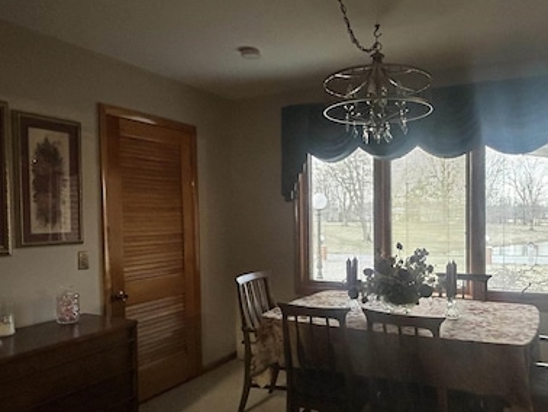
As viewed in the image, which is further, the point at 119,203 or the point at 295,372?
the point at 119,203

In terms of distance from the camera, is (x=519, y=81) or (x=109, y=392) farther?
(x=519, y=81)

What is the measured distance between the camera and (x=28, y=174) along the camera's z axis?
2903 millimetres

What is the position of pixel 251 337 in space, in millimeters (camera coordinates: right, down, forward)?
(-150, 946, 3197)

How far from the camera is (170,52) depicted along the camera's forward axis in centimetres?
329

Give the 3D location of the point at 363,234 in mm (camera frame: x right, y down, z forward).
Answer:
(790, 250, 3838)

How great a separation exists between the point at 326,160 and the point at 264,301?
1351 millimetres

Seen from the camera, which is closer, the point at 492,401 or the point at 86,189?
the point at 492,401

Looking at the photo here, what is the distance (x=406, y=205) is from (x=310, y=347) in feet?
5.82

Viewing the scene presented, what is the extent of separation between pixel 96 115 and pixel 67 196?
612 millimetres

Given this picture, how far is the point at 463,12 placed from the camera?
250 cm

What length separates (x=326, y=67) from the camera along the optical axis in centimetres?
355

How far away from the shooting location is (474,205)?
3.38m

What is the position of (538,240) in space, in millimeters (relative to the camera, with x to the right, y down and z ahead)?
(1994, 254, 3150)

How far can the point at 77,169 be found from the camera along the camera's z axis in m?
3.17

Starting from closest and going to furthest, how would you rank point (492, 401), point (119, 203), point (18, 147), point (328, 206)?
point (492, 401) < point (18, 147) < point (119, 203) < point (328, 206)

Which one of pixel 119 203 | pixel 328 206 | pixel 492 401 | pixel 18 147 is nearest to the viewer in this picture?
pixel 492 401

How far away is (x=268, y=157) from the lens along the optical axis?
4.29 m

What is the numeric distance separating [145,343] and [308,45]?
251cm

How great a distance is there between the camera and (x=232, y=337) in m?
4.41

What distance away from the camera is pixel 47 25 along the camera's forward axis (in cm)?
288

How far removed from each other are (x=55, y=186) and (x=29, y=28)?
3.08ft

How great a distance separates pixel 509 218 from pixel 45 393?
3.20 meters
